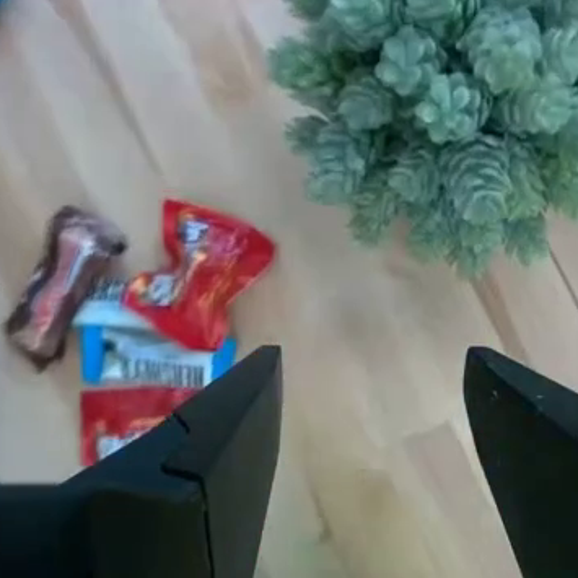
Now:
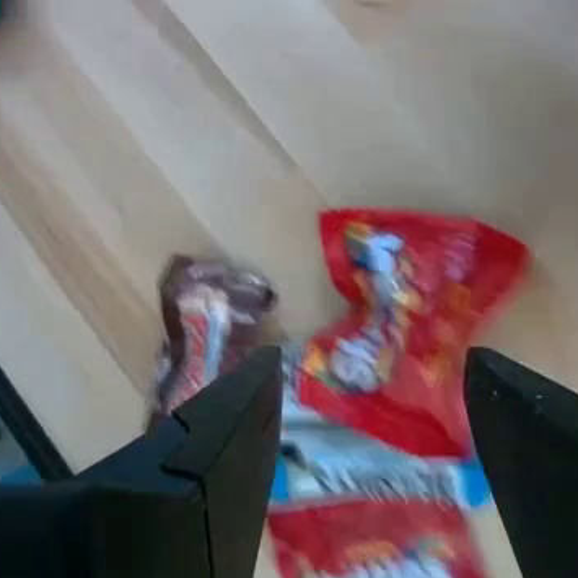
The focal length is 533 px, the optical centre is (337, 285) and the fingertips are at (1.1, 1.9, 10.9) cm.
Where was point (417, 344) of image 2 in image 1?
[201, 285]
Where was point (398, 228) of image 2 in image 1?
[209, 220]
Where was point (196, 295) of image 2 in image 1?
[74, 233]
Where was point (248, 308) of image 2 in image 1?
[107, 249]
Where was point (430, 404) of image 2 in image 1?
[200, 321]
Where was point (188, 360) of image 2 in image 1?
[55, 275]
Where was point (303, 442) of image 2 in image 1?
[119, 339]
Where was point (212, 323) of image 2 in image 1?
[80, 253]
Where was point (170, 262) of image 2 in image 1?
[60, 209]
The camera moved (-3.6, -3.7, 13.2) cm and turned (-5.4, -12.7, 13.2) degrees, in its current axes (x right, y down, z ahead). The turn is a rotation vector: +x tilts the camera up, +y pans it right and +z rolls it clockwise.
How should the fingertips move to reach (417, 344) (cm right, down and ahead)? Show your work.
Match in image 1: (201, 285)
Lens distortion: small
Corrected for the turn = (201, 285) rotated by (5.4, 12.7, -13.2) degrees = (319, 253)
Shift in x = 319 − 417 = -98 px
Pixels from centre = 319 − 337 = -18 px
Depth = (focal length × move right − pixels from centre × move ahead) / shift = (533 × (-3.6) − (-18) × 13.2) / (-98) = (-1918.8 − (-237.6)) / (-98) = -1681.2 / (-98) = 17.2 cm
Right of the camera = (x − centre x) × depth / focal length = (417 − 337) × 17.2 / 533 = 2.6 cm
Down from the camera = (y − centre y) × depth / focal length = (344 − 285) × 17.2 / 533 = 1.9 cm
Offset = (right, down, depth) − fingertips = (2.6, 1.9, 17.2) − (1.1, 1.9, 10.9) = (1.5, 0.0, 6.3) cm
Between the fingers? no
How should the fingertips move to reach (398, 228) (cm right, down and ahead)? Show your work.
Match in image 1: (209, 220)
Lens distortion: small
Corrected for the turn = (209, 220) rotated by (5.4, 12.7, -13.2) degrees = (311, 189)
Shift in x = 311 − 398 = -87 px
Pixels from centre = 311 − 337 = -26 px
Depth = (focal length × move right − pixels from centre × move ahead) / shift = (533 × (-3.6) − (-26) × 13.2) / (-87) = (-1918.8 − (-343.2)) / (-87) = -1575.6 / (-87) = 18.1 cm
Right of the camera = (x − centre x) × depth / focal length = (398 − 337) × 18.1 / 533 = 2.1 cm
Down from the camera = (y − centre y) × depth / focal length = (228 − 285) × 18.1 / 533 = -1.9 cm
Offset = (right, down, depth) − fingertips = (2.1, -1.9, 18.1) − (1.1, 1.9, 10.9) = (1.0, -3.8, 7.2) cm
Between the fingers? no
